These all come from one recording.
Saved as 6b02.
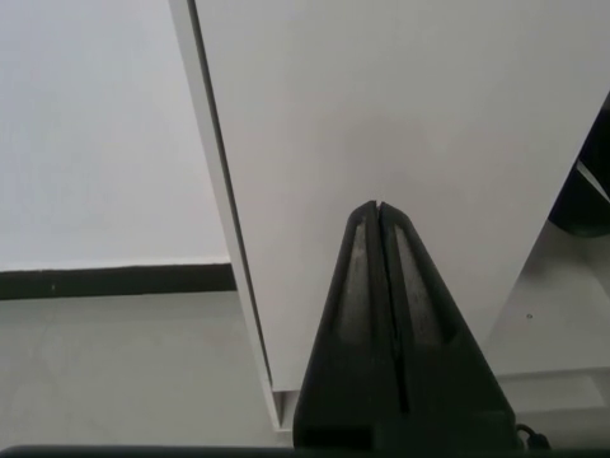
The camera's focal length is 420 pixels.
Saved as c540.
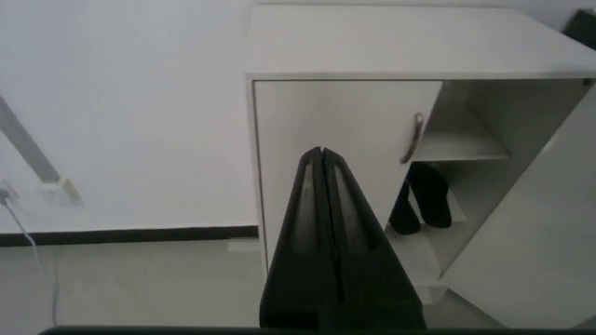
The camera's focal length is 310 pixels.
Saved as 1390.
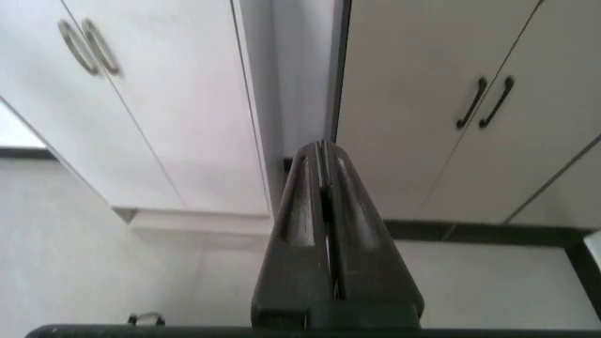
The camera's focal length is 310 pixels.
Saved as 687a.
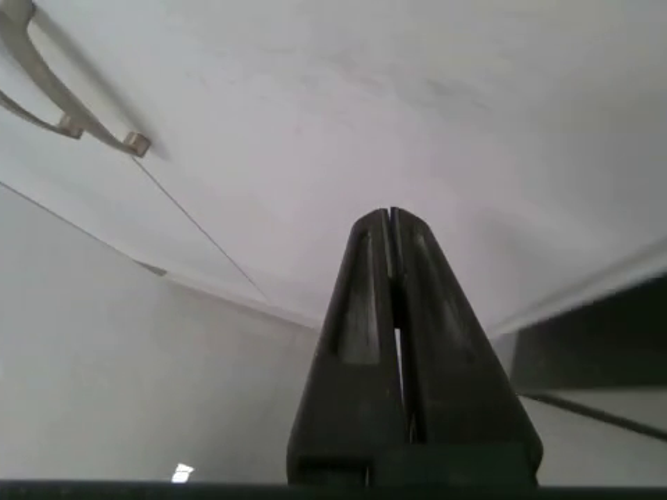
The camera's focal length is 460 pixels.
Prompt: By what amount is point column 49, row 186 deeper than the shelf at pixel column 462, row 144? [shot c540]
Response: It's 220 mm farther away.

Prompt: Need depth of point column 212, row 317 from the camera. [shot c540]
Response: I'd estimate 917 mm.

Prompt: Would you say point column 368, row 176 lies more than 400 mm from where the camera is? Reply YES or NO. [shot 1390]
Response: YES

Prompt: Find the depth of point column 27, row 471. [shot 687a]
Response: Close to 885 mm.

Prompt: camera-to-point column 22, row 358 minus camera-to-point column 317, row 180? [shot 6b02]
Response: 454 mm farther.

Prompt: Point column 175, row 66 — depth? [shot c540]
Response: Close to 635 mm.

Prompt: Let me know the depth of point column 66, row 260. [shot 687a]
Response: It's roughly 963 mm from the lens.

